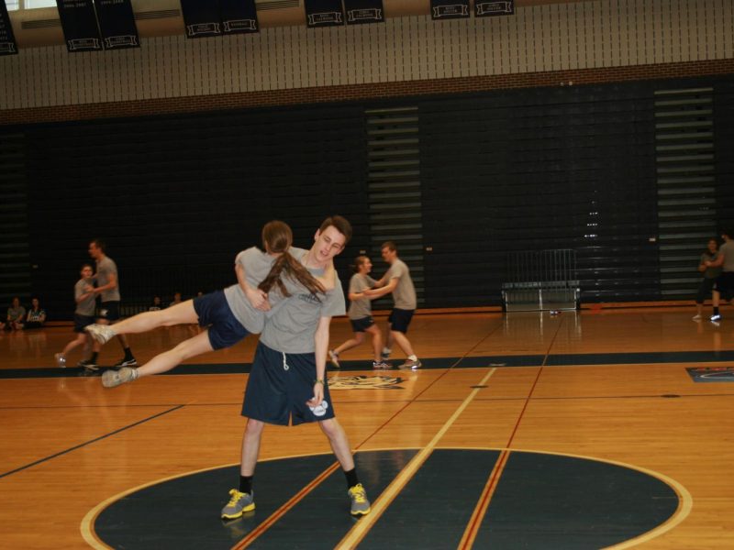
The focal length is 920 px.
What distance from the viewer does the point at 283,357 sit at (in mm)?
5181

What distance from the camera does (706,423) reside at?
7.56 meters

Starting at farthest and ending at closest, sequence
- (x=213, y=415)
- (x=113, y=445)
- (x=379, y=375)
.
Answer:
(x=379, y=375) > (x=213, y=415) > (x=113, y=445)

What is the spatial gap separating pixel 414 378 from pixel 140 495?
5925mm

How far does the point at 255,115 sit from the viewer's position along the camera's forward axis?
2391 centimetres

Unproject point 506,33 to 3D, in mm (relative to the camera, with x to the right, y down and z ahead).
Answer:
(3412, -5934, 22529)

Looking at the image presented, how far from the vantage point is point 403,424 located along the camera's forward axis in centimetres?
808

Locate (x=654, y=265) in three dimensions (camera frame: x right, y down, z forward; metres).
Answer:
(7.00, -0.23, 22.29)

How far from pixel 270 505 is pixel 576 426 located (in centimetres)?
324

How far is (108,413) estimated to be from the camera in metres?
9.49

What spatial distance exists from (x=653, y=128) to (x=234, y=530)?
19613mm

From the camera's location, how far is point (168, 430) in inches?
327

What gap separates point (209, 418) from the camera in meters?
8.91

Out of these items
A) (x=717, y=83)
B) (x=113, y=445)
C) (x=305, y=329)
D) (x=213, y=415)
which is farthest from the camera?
(x=717, y=83)

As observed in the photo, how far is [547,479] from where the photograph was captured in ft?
19.0

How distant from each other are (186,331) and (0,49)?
8105 mm

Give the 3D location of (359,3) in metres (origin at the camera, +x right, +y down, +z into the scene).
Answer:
(-0.18, -6.22, 21.02)

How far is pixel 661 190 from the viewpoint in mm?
22258

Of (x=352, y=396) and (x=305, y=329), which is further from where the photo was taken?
(x=352, y=396)

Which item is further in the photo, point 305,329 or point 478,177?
point 478,177

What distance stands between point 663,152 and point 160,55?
13017 millimetres

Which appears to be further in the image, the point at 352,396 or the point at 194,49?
the point at 194,49

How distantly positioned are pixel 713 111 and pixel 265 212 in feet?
37.2
